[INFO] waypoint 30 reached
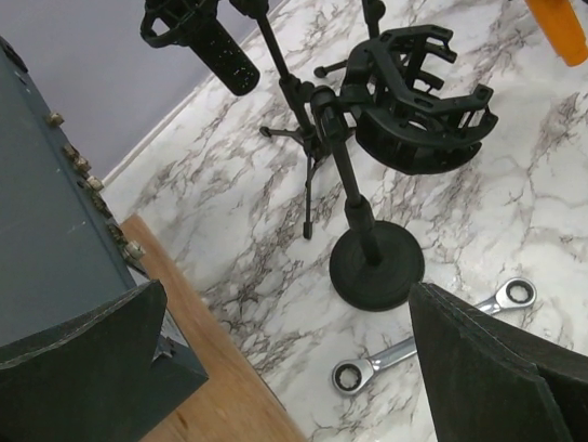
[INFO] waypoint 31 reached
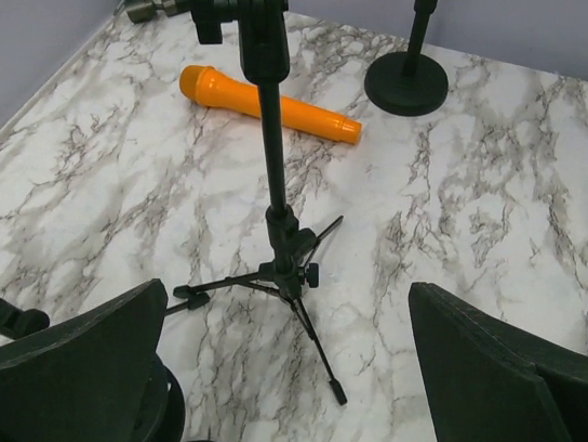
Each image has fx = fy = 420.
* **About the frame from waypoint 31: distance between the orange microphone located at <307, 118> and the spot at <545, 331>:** 0.341 metres
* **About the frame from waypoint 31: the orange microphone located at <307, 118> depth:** 0.511 metres
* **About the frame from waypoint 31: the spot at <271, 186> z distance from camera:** 0.250 metres
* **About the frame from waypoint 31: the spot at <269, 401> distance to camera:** 0.371 metres
